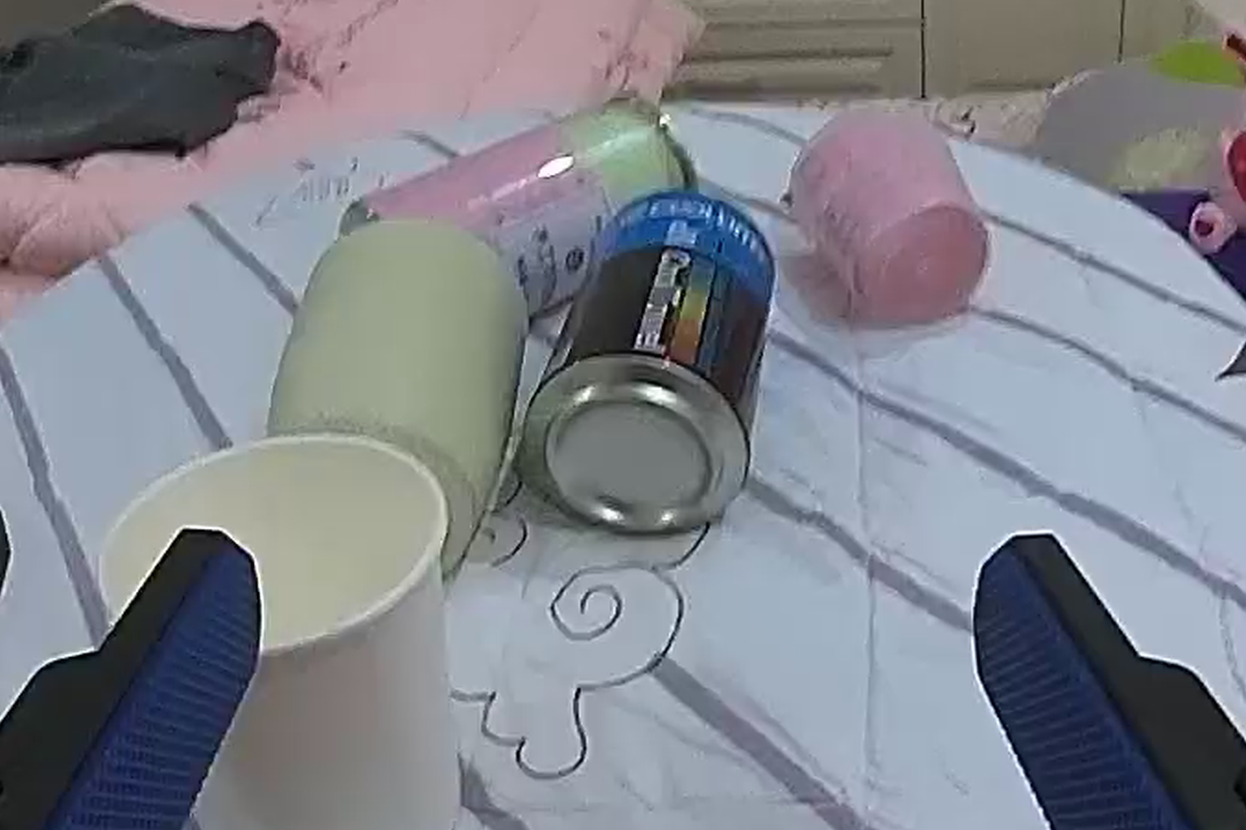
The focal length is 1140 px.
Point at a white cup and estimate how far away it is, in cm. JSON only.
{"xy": [330, 784], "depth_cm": 20.4}
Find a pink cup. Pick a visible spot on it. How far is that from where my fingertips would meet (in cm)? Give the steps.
Where the fingertips would meet: at (621, 569), depth: about 12.9 cm
Pink cup: at (883, 201), depth: about 39.6 cm
Ahead = object depth - fingertip depth = 39.6 - 12.9 = 26.7 cm
Right of the fingertips: about 9.5 cm
Down from the fingertips: about -5.6 cm
Total distance = sqrt(ahead^2 + right^2 + down^2) = sqrt(26.7^2 + 9.5^2 + (-5.6)^2) = 28.9 cm
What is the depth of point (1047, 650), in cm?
9.5
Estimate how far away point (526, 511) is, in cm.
34.4
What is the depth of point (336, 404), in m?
0.303
